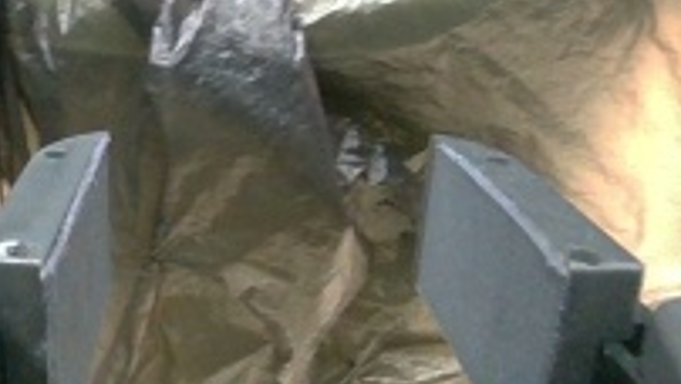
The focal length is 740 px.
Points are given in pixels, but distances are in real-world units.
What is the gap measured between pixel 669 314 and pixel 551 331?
10mm

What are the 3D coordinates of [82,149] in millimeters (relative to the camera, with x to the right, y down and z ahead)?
(-32, -5, 87)

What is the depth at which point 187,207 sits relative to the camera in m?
0.11

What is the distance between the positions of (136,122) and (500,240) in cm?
5.7

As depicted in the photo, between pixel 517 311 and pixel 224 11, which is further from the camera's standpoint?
pixel 224 11

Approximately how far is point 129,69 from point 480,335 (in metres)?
0.07

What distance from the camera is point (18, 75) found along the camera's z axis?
0.367 feet

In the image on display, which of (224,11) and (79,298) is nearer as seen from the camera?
(79,298)

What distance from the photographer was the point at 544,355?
78mm

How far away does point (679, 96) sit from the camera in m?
0.14

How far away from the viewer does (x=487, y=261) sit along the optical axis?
3.46 inches

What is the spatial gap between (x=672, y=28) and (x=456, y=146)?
6.0 centimetres

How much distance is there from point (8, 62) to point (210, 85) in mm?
36

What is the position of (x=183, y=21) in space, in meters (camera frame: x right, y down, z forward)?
(-0.024, -0.026, 0.110)

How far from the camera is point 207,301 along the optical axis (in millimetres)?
127

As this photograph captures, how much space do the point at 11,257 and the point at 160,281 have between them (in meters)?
0.05

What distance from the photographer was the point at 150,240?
0.347ft

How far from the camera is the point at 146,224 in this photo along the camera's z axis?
10.4 centimetres

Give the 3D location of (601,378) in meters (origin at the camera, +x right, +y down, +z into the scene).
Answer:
(0.024, 0.018, 0.077)

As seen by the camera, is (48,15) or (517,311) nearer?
(517,311)

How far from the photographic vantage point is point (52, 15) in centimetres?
11.2
